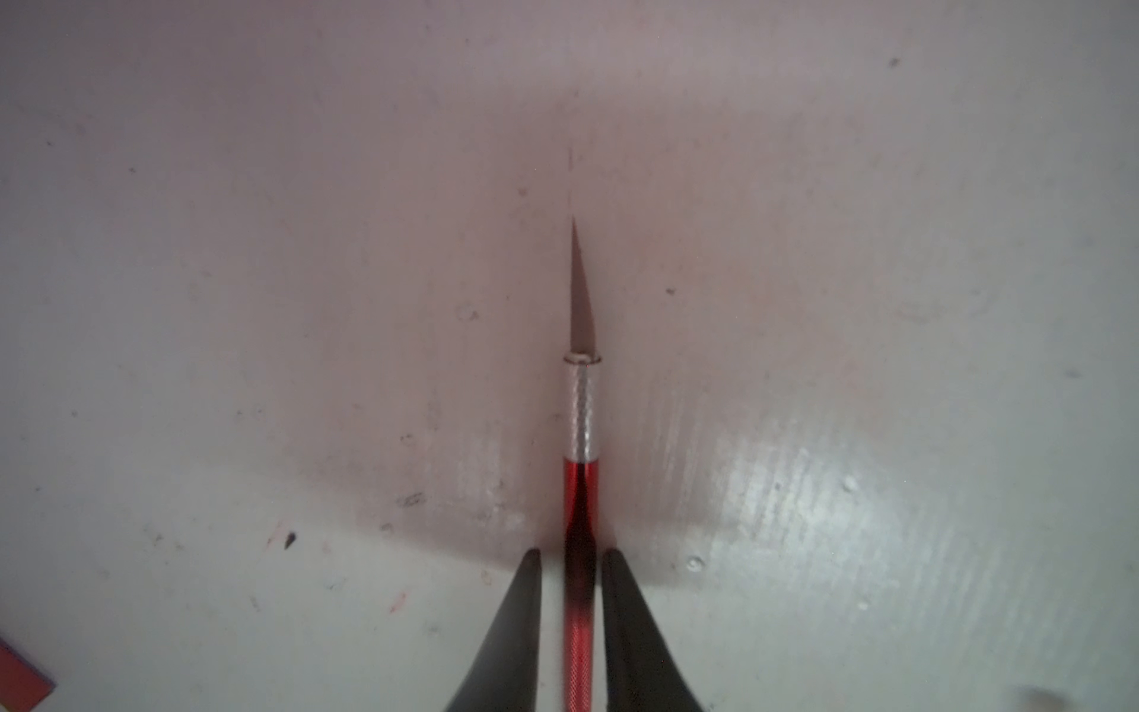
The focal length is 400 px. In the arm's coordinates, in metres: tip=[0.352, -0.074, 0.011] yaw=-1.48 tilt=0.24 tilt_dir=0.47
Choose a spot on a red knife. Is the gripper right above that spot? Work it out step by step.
Red knife: at (580, 494)
Spot straight below the gripper: (571, 575)
Gap right in the image ≈ 0.002 m
Gap up in the image ≈ 0.022 m
Image right, in the arm's axes = (cos(yaw), sin(yaw)) = (cos(-1.48), sin(-1.48)) = (0.091, -0.996)
Image up, in the arm's axes = (-sin(yaw), cos(yaw)) = (0.996, 0.091)
Move = gap right · image right + gap up · image up = 0.002 · (0.091, -0.996) + 0.022 · (0.996, 0.091) = (0.022, 0.000) m
Goal = tip + move = (0.352, -0.074) + (0.022, 0.000) = (0.374, -0.074) m
Distance to move = √(0.022² + 0.000²) = 0.022 m
Lined up (within 0.02 m)? 0.022 ≥ 0.02, so no
